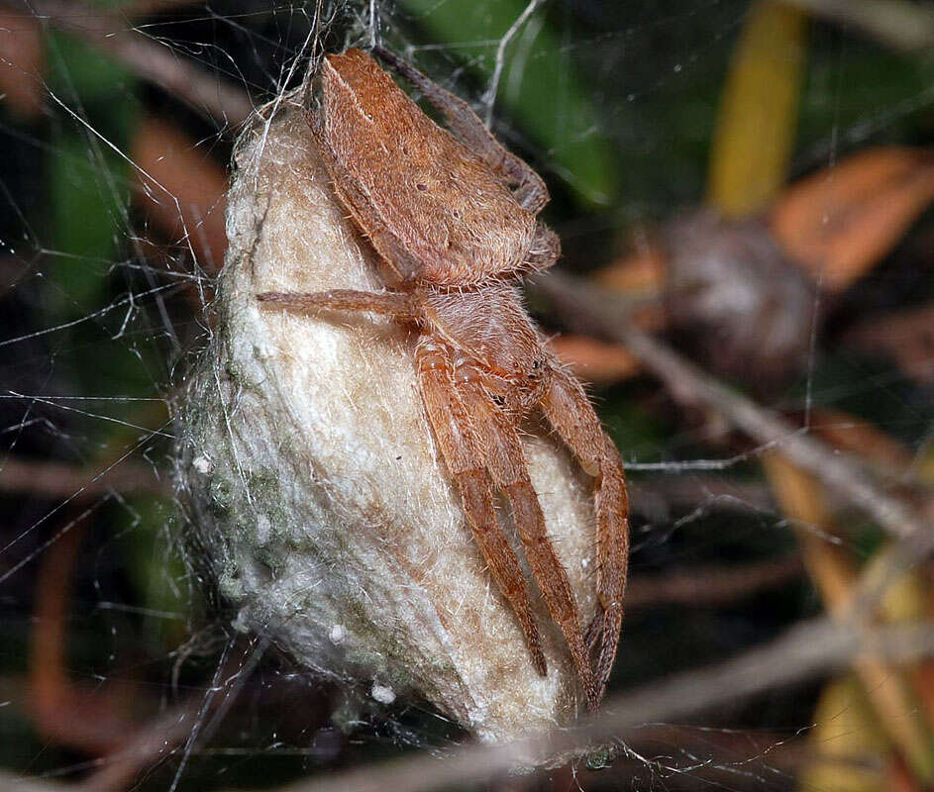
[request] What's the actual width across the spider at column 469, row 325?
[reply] 1.4cm.
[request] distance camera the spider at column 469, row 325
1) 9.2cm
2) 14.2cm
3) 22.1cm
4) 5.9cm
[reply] 4
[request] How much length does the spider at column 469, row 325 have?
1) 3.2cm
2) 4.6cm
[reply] 1
